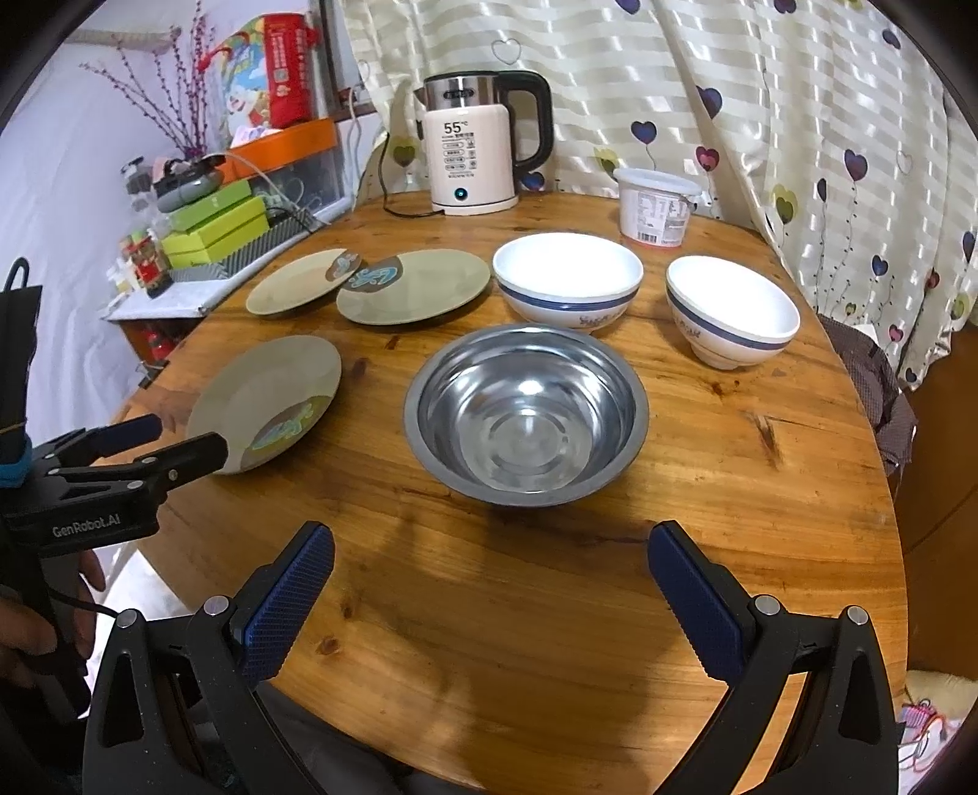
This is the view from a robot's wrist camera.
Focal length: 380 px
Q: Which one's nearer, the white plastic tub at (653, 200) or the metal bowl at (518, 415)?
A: Closer: the metal bowl
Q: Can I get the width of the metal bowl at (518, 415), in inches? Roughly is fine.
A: It measures about 5 in.
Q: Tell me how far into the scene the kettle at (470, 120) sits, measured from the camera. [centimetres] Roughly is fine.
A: Looks like 41 cm.
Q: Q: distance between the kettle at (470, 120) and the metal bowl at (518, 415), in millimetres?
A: approx 460 mm
